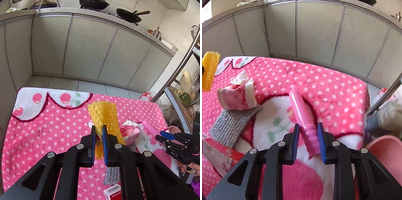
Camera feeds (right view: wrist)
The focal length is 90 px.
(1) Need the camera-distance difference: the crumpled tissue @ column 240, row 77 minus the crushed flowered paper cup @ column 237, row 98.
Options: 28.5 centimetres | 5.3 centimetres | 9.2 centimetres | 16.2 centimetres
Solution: 5.3 centimetres
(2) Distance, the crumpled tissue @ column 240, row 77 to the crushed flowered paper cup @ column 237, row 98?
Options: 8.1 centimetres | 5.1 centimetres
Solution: 8.1 centimetres
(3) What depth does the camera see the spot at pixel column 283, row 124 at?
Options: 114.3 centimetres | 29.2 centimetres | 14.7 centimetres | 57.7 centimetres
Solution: 14.7 centimetres
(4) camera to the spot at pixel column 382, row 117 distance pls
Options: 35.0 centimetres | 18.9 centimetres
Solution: 35.0 centimetres
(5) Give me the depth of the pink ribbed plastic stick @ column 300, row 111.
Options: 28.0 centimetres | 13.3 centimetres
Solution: 13.3 centimetres
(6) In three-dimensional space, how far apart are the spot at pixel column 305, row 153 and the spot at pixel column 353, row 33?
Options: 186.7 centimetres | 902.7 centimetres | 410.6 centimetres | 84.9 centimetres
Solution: 84.9 centimetres
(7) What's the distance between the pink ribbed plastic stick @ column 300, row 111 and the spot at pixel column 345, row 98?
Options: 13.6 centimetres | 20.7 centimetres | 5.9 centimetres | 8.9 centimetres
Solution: 8.9 centimetres
